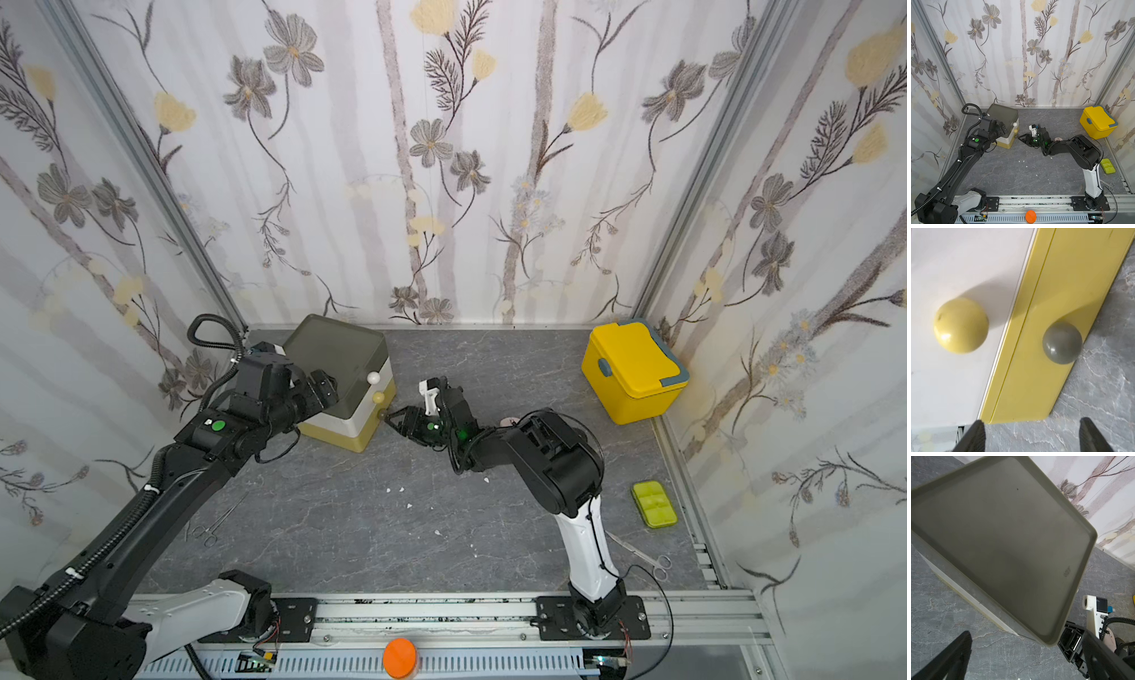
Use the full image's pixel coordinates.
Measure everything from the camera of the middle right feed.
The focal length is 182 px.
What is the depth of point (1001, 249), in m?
0.100
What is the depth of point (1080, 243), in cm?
11.5
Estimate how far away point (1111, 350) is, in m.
0.135
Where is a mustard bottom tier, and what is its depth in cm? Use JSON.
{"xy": [1073, 282], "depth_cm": 12.5}
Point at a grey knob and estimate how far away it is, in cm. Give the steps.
Location: (1062, 343)
Edges: (1051, 360), (1073, 325)
Size in the image = √((1073 − 1051)² + (360 − 325)²) = 41 px
Physical size ≈ 2.8 cm
Distance = focal length × physical size ÷ size in the image = 182 × 2.8 ÷ 41 = 12.4 cm
